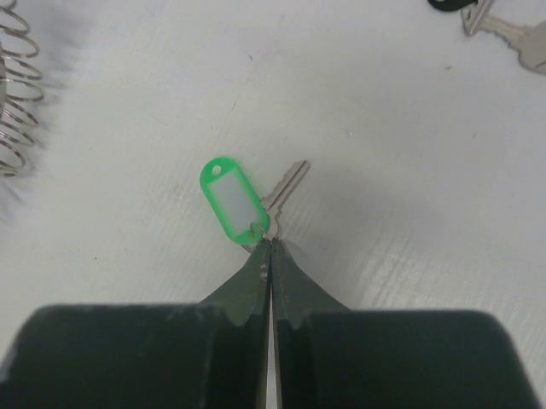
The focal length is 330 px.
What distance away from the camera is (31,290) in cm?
18.2

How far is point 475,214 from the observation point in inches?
5.99

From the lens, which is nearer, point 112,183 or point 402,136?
point 402,136

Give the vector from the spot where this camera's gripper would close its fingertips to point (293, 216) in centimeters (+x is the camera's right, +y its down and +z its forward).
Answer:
(1.1, -1.4, 1.5)

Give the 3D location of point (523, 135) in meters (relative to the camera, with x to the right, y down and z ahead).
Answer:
(0.116, -0.034, 0.153)

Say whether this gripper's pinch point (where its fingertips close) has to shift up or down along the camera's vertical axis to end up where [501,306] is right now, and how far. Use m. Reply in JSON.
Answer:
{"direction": "down", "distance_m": 0.026}

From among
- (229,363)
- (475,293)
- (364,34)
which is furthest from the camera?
(364,34)

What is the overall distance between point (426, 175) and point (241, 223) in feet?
0.30

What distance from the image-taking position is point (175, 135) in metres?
0.18

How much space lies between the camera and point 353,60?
0.17 m

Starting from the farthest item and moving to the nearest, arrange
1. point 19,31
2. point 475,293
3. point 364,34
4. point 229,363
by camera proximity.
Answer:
point 19,31
point 364,34
point 475,293
point 229,363

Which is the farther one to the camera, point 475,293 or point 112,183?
point 112,183

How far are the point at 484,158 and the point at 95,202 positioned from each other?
19.9 centimetres

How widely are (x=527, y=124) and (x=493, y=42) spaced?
0.04 metres

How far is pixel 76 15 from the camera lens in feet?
0.65

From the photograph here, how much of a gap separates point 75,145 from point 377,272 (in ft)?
0.58

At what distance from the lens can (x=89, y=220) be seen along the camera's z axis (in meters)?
0.18

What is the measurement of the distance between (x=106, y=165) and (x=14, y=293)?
0.288 feet

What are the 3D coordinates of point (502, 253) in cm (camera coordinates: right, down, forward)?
(10.3, 2.0, 14.9)

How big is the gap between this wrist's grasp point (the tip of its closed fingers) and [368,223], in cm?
4.8

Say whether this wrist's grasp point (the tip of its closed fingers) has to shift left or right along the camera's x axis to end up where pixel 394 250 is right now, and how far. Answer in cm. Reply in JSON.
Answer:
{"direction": "right", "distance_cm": 5.8}

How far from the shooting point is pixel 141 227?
0.578 feet

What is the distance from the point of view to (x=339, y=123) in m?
0.17

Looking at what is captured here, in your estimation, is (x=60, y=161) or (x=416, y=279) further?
(x=60, y=161)

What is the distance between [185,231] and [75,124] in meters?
0.09

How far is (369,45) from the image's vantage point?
16.8cm

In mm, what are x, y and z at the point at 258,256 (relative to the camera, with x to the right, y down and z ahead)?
(-6, 17, 120)
